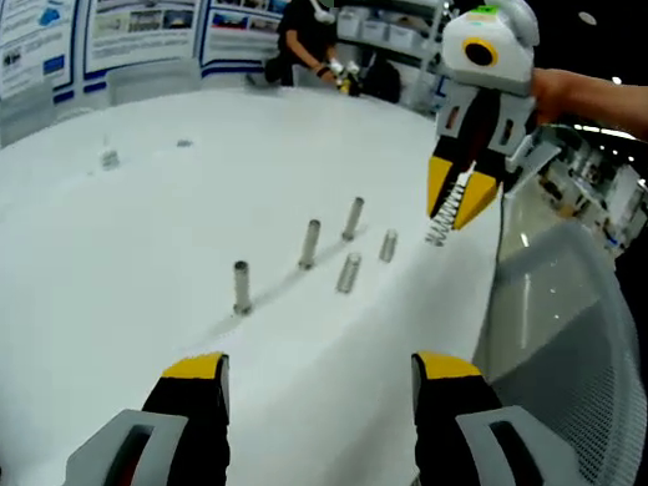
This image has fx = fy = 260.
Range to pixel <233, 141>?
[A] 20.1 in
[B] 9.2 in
A

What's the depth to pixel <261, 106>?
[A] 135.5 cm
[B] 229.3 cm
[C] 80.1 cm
C

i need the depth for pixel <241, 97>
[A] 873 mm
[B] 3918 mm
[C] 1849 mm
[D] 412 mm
A

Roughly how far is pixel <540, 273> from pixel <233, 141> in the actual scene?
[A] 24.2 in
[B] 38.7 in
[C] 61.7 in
A

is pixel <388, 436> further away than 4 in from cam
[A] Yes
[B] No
A

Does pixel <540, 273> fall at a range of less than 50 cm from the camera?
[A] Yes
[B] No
A

